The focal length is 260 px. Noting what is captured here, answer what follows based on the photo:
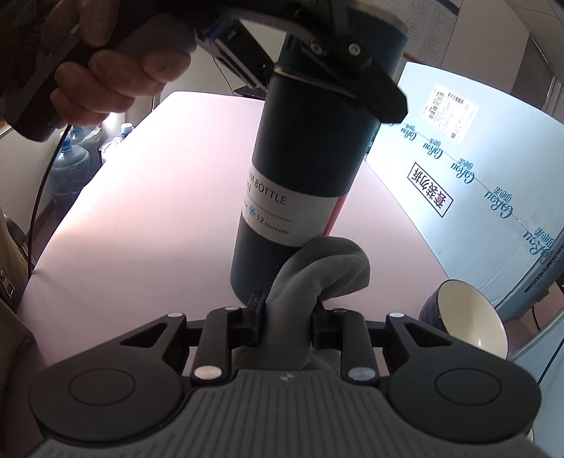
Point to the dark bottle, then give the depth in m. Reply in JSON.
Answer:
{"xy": [310, 148], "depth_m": 0.121}

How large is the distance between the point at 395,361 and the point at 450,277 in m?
0.336

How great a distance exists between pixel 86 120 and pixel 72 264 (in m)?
0.146

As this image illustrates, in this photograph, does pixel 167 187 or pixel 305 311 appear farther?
pixel 167 187

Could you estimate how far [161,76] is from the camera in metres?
0.106

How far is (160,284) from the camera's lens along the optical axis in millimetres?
202

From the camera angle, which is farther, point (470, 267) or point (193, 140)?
point (193, 140)

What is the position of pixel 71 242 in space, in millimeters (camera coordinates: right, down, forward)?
(-212, 9, 197)

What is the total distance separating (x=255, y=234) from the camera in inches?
6.34

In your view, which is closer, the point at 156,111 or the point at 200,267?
the point at 200,267

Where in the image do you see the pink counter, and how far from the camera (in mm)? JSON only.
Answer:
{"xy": [141, 218], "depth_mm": 253}

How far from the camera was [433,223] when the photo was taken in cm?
38.1

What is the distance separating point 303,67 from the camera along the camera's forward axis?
102 millimetres

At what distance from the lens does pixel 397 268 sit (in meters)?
0.315

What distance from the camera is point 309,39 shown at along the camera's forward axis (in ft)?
0.251

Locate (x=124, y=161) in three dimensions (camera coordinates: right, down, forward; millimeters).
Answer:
(-240, -107, 329)

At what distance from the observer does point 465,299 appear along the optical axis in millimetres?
238

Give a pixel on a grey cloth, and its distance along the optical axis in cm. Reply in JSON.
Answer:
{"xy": [317, 275], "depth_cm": 12.3}

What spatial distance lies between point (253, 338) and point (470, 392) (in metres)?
0.075
